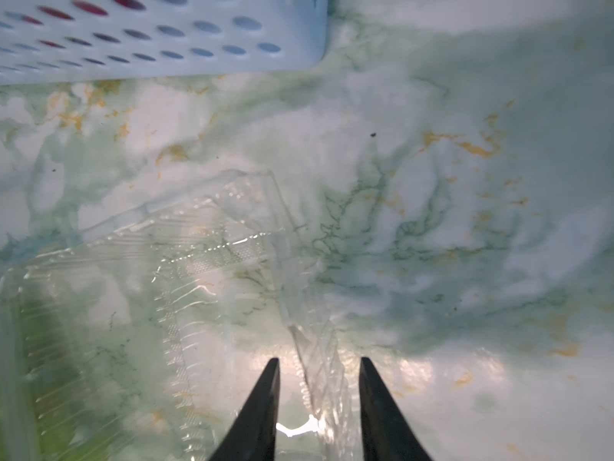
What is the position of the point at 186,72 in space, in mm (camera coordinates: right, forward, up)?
(-60, 127, 74)

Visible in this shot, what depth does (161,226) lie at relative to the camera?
14.6cm

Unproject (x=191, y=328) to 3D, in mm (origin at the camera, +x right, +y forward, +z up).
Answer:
(-65, 148, -52)

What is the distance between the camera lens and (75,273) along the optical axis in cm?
17.0

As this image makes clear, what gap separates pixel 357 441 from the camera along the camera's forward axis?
61 millimetres

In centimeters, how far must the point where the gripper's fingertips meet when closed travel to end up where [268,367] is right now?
1.7

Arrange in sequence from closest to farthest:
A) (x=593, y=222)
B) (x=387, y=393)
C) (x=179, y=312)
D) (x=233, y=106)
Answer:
(x=387, y=393) → (x=593, y=222) → (x=233, y=106) → (x=179, y=312)

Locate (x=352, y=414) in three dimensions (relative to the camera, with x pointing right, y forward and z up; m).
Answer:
(0.012, 0.068, -0.045)

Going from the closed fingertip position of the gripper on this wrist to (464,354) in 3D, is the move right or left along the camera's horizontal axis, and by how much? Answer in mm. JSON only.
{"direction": "right", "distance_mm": 64}

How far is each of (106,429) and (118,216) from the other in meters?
0.134

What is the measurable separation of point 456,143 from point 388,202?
0.034 meters

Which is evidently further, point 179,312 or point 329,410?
point 179,312

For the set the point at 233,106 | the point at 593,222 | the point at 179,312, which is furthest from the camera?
the point at 179,312

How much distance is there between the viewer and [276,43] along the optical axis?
98mm

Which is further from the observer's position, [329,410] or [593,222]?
[329,410]

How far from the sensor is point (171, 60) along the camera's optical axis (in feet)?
0.392

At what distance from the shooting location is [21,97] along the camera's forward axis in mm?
168

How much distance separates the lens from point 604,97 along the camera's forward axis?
0.086m

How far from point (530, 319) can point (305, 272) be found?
0.304ft

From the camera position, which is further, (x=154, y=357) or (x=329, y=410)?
(x=154, y=357)

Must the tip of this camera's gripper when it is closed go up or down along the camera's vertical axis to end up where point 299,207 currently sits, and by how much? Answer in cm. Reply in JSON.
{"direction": "up", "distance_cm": 5.9}

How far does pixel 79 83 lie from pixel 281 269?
0.524 ft

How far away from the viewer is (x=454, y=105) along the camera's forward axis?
0.099 m

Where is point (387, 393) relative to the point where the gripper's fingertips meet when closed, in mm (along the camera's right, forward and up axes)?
(18, -30, 10)

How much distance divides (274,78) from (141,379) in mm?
181

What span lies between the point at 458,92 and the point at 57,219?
0.236 meters

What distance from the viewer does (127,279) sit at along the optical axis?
158mm
